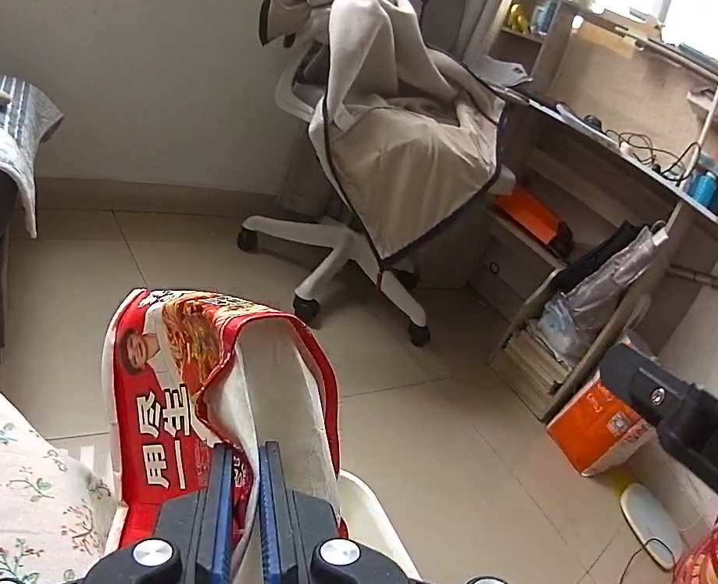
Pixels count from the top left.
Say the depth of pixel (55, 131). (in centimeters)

96.1 cm

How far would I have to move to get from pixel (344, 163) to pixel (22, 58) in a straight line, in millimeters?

775 mm

